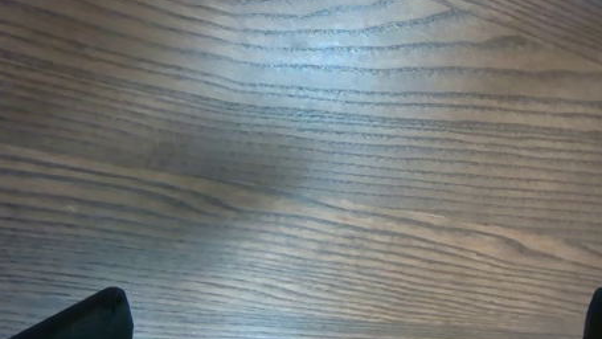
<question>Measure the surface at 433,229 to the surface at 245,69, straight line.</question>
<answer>14.7 centimetres or so.</answer>
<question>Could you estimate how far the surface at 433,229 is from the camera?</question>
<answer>It's 26.1 centimetres away.</answer>
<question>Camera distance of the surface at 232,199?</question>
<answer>Looks like 23.0 centimetres.</answer>
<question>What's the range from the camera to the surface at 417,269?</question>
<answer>About 26.5 centimetres.</answer>
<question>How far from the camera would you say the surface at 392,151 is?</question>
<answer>About 24.3 centimetres.</answer>
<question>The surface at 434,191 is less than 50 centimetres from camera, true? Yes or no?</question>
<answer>Yes</answer>
